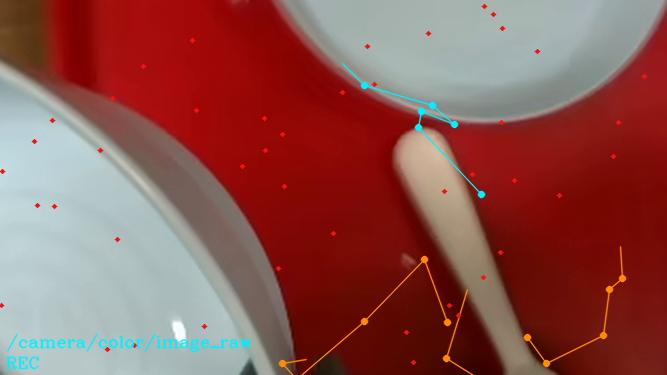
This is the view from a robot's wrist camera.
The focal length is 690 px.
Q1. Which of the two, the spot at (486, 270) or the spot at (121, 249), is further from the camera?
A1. the spot at (486, 270)

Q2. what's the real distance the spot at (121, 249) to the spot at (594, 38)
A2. 24.4 cm

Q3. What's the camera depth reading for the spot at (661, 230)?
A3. 31.2 cm

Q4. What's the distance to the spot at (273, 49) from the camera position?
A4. 27.4 cm

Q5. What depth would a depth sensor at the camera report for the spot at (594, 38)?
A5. 29.4 cm

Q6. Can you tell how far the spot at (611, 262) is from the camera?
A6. 30.7 cm

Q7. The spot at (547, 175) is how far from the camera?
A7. 30.0 cm

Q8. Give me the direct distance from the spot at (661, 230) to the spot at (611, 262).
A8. 2.9 cm

